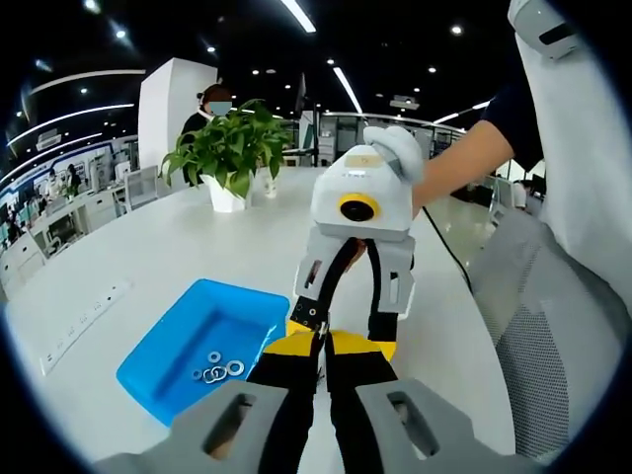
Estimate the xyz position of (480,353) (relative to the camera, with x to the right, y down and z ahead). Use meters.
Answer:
(0.198, 0.142, 0.170)

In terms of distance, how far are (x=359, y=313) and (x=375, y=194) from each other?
0.181 m

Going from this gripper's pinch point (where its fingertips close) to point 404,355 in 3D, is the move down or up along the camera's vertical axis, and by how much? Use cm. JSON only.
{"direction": "down", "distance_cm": 7.1}

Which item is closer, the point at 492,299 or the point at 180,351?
the point at 180,351

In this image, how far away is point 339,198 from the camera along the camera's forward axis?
0.437 ft

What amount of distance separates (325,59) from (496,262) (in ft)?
13.557

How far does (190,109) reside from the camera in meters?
2.248

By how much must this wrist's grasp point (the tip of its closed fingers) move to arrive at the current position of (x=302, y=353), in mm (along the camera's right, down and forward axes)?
(-11, -6, -31)

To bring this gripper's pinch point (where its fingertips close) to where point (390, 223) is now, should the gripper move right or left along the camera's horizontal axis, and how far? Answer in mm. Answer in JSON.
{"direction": "right", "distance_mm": 47}

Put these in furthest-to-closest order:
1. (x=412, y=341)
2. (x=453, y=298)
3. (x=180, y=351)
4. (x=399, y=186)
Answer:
(x=453, y=298) > (x=412, y=341) > (x=180, y=351) > (x=399, y=186)

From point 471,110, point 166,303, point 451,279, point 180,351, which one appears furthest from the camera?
point 471,110

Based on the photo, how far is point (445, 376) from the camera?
0.155 m

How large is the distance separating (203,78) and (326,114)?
134.43 inches

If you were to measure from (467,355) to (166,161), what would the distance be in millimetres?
760

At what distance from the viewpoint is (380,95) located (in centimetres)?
425.9

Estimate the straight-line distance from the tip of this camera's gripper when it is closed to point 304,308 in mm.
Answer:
48

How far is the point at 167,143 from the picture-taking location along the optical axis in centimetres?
209.9

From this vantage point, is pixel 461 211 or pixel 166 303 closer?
pixel 166 303

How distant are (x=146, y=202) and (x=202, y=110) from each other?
1.373 m

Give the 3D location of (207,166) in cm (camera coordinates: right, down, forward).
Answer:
(-28.4, -18.2, 45.2)

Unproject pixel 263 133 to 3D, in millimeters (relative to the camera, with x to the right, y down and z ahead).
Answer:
(-156, -287, 508)

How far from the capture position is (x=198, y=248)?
394 mm

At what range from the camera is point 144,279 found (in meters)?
0.276

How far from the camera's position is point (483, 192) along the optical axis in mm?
3919

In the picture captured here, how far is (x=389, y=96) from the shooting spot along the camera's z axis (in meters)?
4.261

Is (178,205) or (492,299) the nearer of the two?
(492,299)

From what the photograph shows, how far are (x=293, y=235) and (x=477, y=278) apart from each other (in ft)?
1.287
